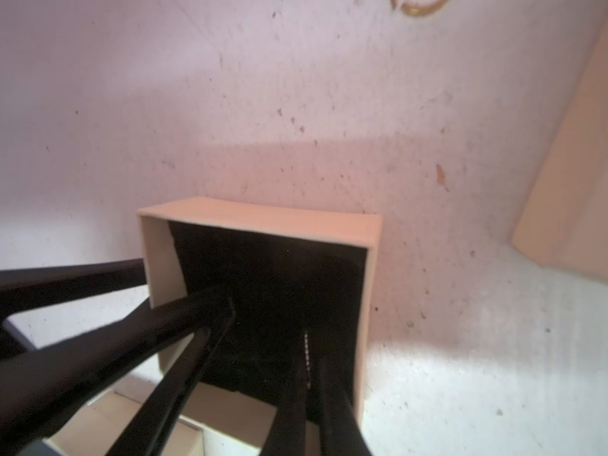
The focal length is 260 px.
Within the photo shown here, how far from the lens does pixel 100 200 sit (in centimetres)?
15.4

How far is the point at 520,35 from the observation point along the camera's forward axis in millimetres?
74

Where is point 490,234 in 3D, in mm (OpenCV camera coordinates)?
(66, 2, 87)

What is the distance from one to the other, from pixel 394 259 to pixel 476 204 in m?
0.034

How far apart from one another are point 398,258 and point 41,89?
215 mm

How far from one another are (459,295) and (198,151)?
0.127 metres

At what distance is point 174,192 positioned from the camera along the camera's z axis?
13.3cm

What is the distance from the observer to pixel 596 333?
8.2 centimetres

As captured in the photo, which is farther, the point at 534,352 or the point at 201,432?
the point at 201,432

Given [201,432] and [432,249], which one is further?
[201,432]

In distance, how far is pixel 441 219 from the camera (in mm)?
92

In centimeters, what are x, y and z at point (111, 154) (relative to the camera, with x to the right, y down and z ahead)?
(-10.5, -3.8, 14.3)

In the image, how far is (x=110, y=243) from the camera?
6.26 inches

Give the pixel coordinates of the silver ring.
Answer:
(307, 347)

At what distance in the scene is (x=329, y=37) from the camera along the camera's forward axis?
93mm

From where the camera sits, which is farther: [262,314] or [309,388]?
[262,314]

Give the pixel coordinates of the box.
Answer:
(258, 216)

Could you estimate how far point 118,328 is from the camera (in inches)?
3.17
